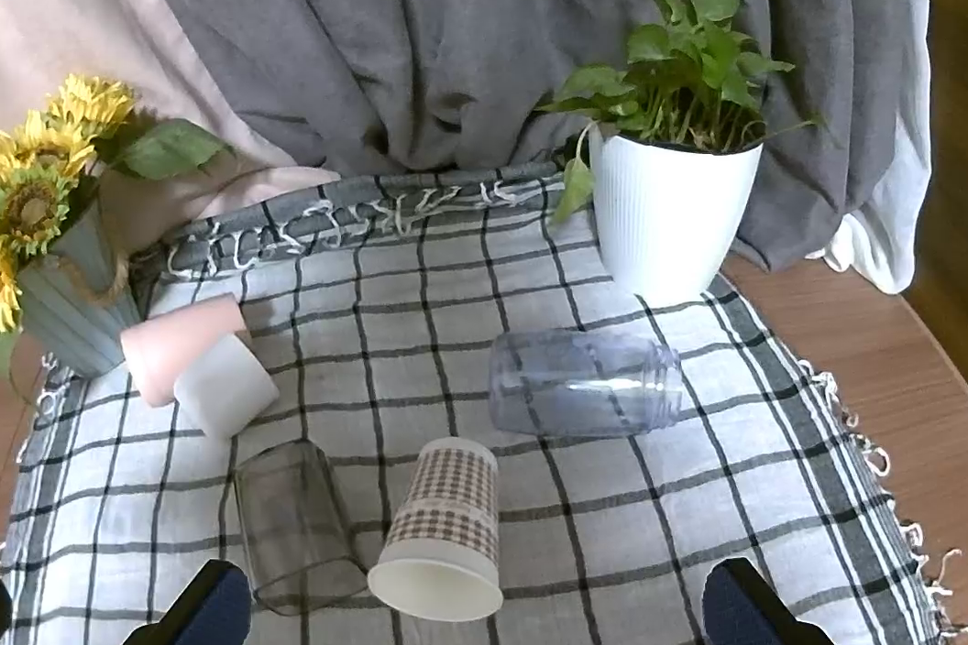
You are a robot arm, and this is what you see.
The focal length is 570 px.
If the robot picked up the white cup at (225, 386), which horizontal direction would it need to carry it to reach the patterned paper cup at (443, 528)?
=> right
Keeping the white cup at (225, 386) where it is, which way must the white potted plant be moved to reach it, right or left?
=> left
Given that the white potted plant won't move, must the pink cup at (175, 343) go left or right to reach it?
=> right
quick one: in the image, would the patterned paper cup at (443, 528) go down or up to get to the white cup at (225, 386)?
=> up
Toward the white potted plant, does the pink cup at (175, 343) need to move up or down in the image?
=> up
